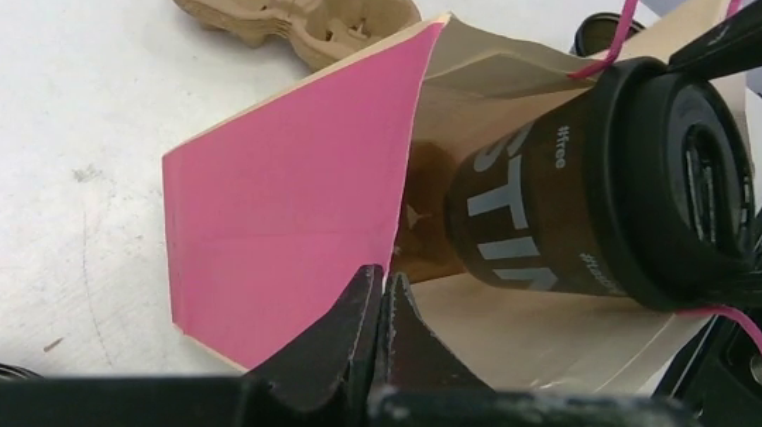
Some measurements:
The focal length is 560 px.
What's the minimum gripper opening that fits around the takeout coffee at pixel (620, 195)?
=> 2.9 inches
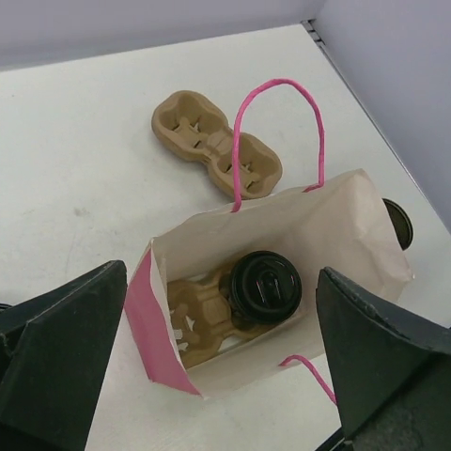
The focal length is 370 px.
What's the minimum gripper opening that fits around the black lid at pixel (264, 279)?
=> 3.3 inches
